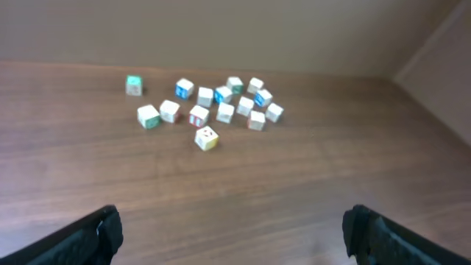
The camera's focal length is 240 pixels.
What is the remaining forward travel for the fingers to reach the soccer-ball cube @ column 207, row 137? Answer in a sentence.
Moving straight along its axis, the tool tip reaches the level of the soccer-ball cube @ column 207, row 137 after 32.9 centimeters.
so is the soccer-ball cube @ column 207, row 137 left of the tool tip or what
Yes
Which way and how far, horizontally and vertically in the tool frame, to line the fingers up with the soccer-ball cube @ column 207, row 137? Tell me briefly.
Go 5.5 centimeters to the left and 13.3 centimeters down.
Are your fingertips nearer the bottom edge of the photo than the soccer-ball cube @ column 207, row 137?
Yes.
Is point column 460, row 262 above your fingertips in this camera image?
No.
